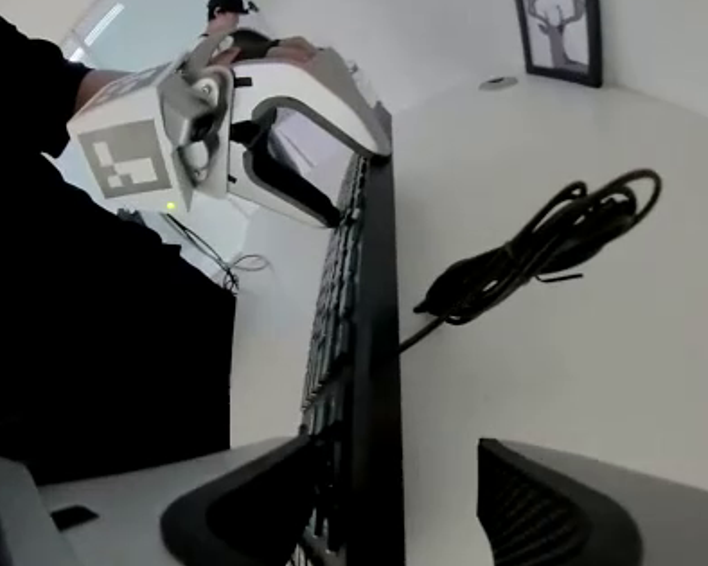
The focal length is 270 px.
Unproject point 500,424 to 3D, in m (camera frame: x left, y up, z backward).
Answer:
(-0.079, -0.078, -0.123)

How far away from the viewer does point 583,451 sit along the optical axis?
9.0 cm

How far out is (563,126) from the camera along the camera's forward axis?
238 mm

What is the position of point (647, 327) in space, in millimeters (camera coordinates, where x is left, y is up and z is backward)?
(-168, -22, -101)

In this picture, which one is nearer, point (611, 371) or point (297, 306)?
point (611, 371)

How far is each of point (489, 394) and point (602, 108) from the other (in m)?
0.374

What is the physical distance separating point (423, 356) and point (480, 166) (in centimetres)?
22.1

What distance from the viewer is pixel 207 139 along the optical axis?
6.41 inches

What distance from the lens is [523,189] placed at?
0.214 m

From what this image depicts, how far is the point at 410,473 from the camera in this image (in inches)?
5.21

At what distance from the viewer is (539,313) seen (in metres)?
0.146

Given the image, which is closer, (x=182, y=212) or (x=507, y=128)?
(x=182, y=212)

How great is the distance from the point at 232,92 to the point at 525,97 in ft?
1.293

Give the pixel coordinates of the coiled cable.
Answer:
[541,256]

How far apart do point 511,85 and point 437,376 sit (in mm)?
490

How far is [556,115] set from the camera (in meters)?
0.257

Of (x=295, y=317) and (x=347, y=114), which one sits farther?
(x=295, y=317)

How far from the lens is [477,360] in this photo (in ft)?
0.500
